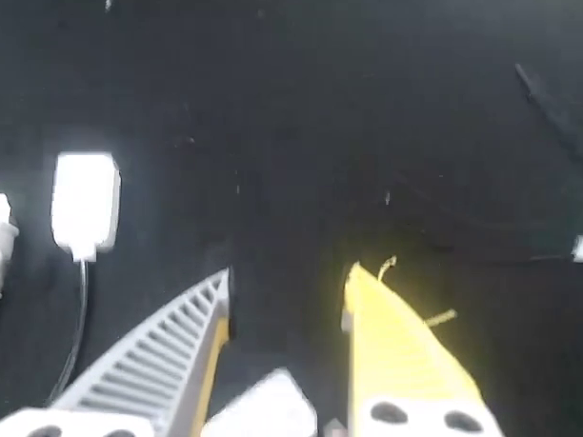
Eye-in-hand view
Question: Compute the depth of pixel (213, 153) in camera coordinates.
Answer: approximately 0.288 m

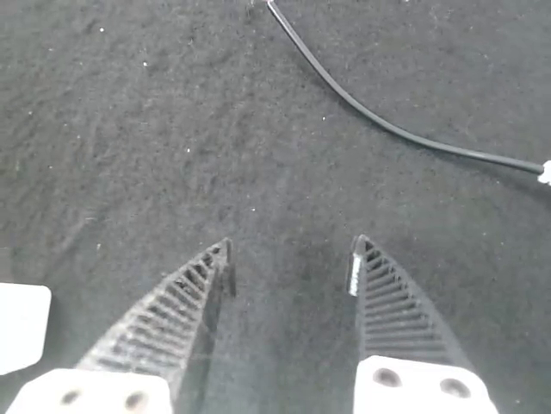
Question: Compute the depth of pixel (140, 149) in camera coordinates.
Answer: approximately 0.166 m

